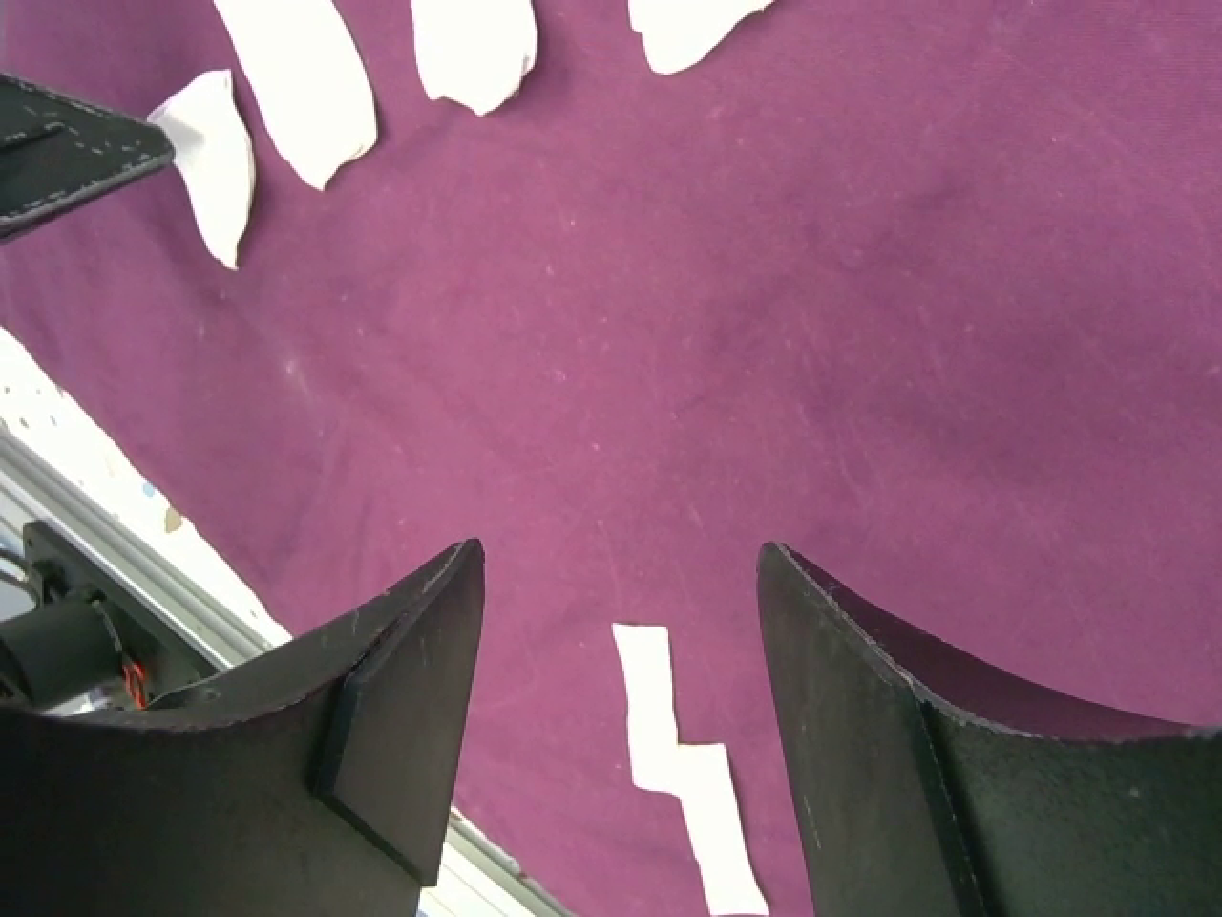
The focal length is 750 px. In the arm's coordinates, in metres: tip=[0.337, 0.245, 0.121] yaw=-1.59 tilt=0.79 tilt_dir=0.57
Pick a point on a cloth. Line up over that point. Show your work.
Cloth: at (854, 291)
Where the gripper would land: (785, 455)
Error right in the picture ~ 0.019 m
Error up in the picture ~ 0.050 m
Picture right, in the arm's axes = (cos(yaw), sin(yaw)) = (cos(-1.59), sin(-1.59)) = (-0.019, -1.000)
Picture up, in the arm's axes = (-sin(yaw), cos(yaw)) = (1.000, -0.019)
Move = error right * picture right + error up * picture up = 0.019 * (-0.019, -1.000) + 0.050 * (1.000, -0.019) = (0.050, -0.020) m
Target = tip + move = (0.337, 0.245) + (0.050, -0.020) = (0.387, 0.225) m
Distance to move = sqrt(0.050**2 + (-0.020)**2) = 0.054 m
Lined up already (within 0.02 m)? 0.054 >= 0.02, so no
